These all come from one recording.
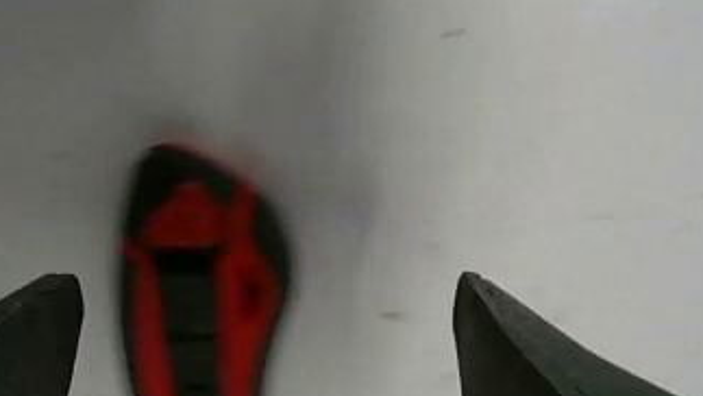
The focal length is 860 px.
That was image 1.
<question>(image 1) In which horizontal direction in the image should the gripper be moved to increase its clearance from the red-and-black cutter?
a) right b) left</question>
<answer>a</answer>
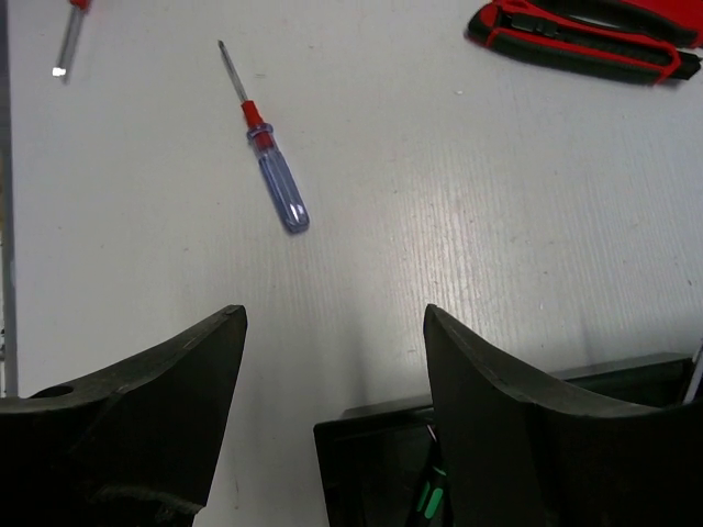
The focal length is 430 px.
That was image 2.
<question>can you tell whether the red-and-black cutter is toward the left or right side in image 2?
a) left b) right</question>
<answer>b</answer>
